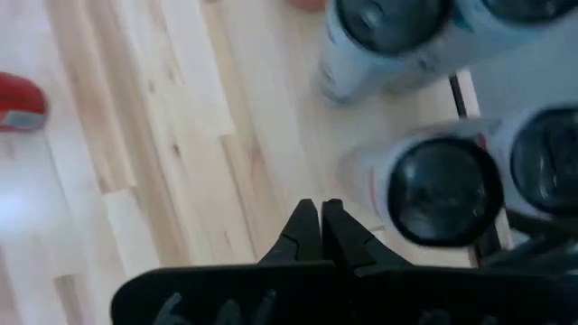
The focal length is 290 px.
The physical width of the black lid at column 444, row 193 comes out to 5.0 cm.
